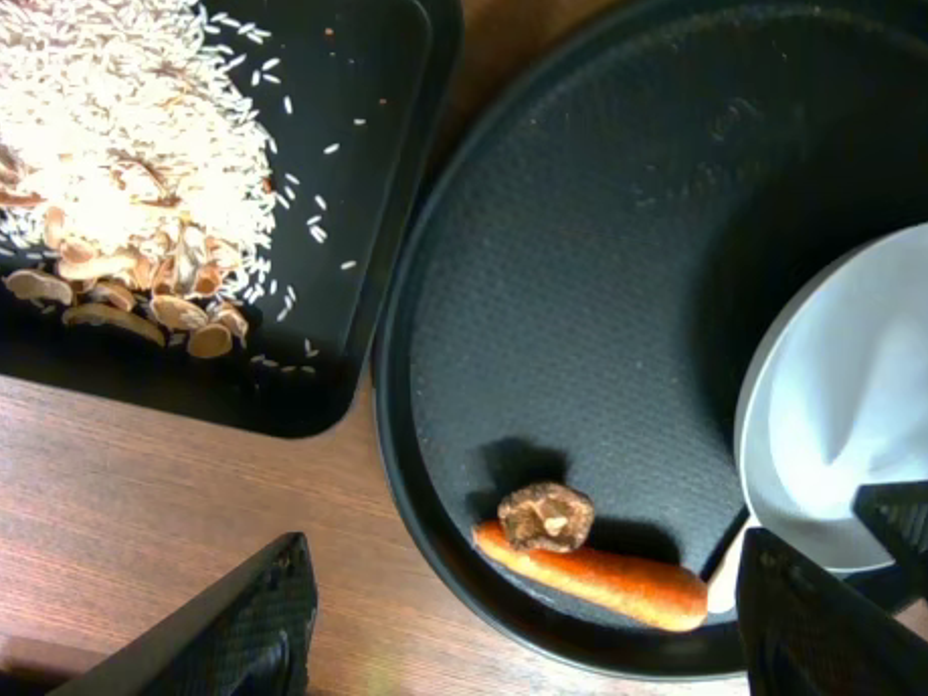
Seen from my wrist camera, is the carrot at <647, 591> above or below my line, and how far in centimetres?
On the wrist cam picture, the carrot at <647, 591> is away from where the fingers aim, vertically, by 19.6 centimeters down.

The gripper must shift which way to line up with the round tray at <787, 112>, left or right?
Relative to the end effector, the round tray at <787, 112> falls on the right.

If the gripper were to line up with the carrot at <647, 591>, would it shift left or right?
Compared with the jaws, the carrot at <647, 591> is off to the right.

Up or down, going by the wrist camera, to point the end effector at the round tray at <787, 112>?
Judging by the wrist camera, the tool tip reaches alignment with the round tray at <787, 112> by moving up.

Along the approach direction, how far is the carrot at <647, 591> past the fingertips in centimetres?
Only counting the approach direction, the carrot at <647, 591> is forward of the fingertip plane by 17.4 centimeters.

Along the line the hand is pointing, how far ahead of the fingertips does the round tray at <787, 112> lie in centimetres?
The approach-axis offset between the TCP and the round tray at <787, 112> is 23.4 centimeters.

